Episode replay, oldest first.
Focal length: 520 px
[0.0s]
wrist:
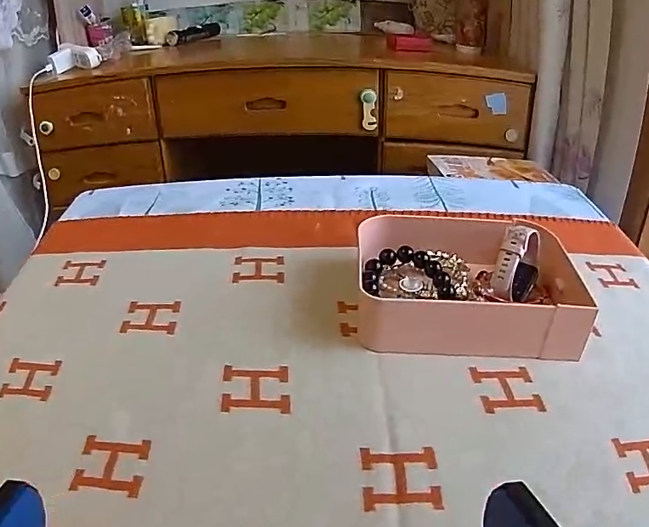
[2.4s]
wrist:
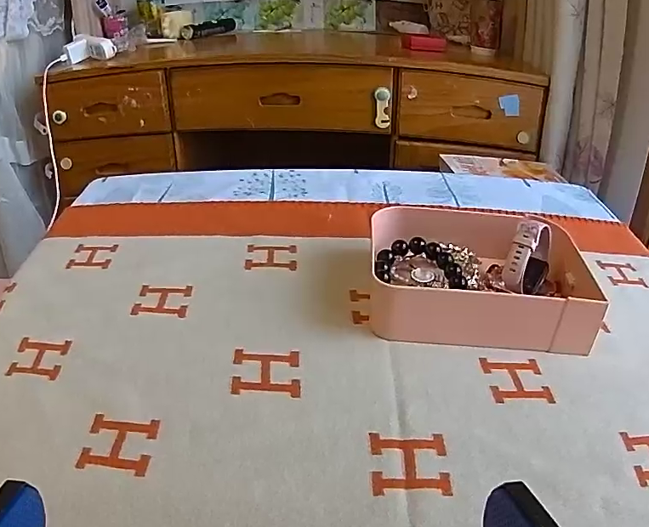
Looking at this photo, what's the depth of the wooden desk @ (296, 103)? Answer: 43.5 inches
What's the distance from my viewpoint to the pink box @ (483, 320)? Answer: 14.0 inches
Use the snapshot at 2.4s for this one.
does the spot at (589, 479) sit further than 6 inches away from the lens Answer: Yes
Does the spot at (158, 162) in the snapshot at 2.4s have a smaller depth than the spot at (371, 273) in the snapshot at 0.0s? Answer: No
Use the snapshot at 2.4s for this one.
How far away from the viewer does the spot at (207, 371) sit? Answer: 13.4 inches
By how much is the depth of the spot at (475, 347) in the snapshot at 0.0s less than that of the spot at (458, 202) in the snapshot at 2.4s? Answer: 8.6 inches
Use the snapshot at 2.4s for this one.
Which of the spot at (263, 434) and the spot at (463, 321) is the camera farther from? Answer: The spot at (463, 321)
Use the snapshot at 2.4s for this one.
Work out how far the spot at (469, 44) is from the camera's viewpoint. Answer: 50.2 inches
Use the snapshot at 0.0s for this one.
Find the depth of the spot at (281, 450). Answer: 11.6 inches
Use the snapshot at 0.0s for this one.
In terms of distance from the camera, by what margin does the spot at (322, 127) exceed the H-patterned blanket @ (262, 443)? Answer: 32.6 inches
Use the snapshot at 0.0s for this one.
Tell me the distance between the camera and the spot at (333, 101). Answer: 43.0 inches
